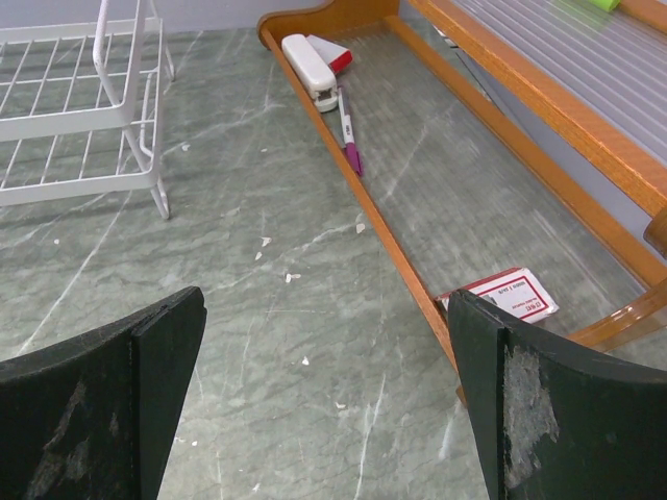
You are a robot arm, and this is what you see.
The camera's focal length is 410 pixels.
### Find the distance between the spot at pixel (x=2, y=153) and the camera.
38.5 cm.

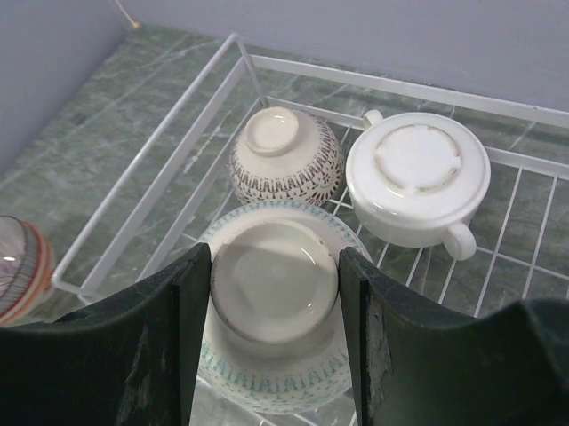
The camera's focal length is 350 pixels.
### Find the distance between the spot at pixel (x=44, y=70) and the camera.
53.8 cm.

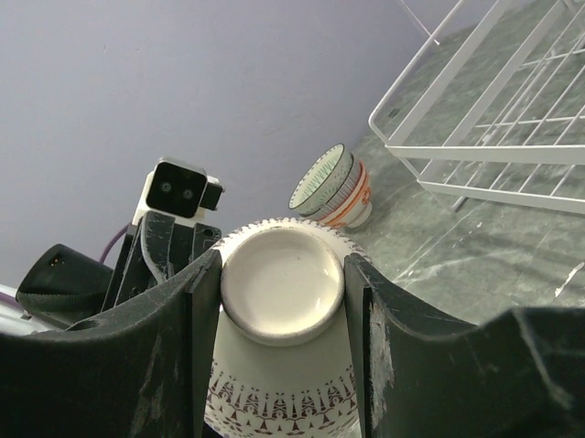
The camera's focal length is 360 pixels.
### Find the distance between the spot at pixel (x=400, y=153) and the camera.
32.6 cm.

